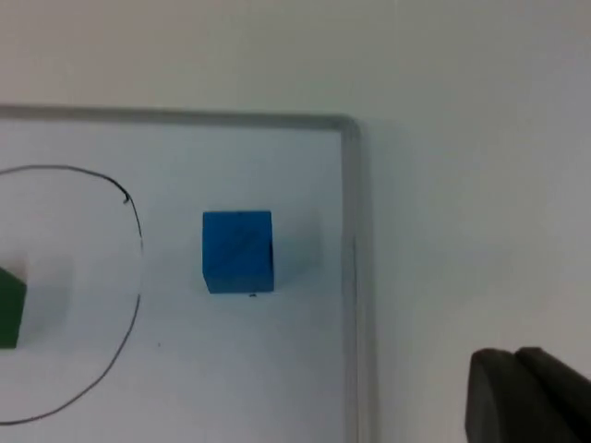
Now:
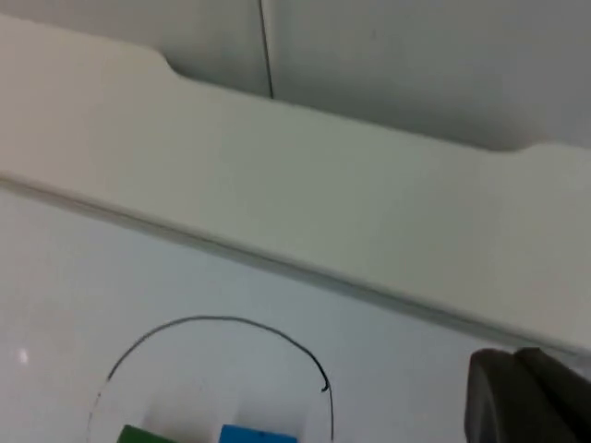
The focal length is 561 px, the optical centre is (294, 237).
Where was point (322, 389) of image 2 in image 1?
[124, 201]
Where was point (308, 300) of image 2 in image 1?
[95, 131]
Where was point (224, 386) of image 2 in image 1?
[32, 225]
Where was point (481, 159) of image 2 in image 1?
out of view
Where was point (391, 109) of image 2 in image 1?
out of view
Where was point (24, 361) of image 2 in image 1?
out of view
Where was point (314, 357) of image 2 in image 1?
[112, 178]
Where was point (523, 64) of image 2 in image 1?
out of view
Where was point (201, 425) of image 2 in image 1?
[18, 263]
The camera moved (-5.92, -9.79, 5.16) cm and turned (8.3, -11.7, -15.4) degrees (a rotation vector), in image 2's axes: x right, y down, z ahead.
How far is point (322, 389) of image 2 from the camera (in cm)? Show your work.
In image 1: (124, 201)
Lens distortion: small
Without the rotation = (124, 201) rotated by (-8.3, 11.7, 15.4) degrees = (247, 254)
Parallax in y = 254 - 389 = -135 px
Pixels from centre = 254 - 237 = 17 px
Depth = (focal length * move down - pixels from centre * move ahead) / parallax = (561 * (-9.79) - 17 * 5.16) / (-135) = (-5492.19 - 87.72) / (-135) = -5579.91 / (-135) = 41.3 cm
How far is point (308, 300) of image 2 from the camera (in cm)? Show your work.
In image 1: (95, 131)
Lens distortion: small
Without the rotation = (95, 131) rotated by (-8.3, 11.7, 15.4) degrees = (240, 185)
Parallax in y = 185 - 300 = -115 px
Pixels from centre = 185 - 237 = -52 px
Depth = (focal length * move down - pixels from centre * move ahead) / parallax = (561 * (-9.79) - (-52) * 5.16) / (-115) = (-5492.19 - (-268.32)) / (-115) = -5223.87 / (-115) = 45.4 cm
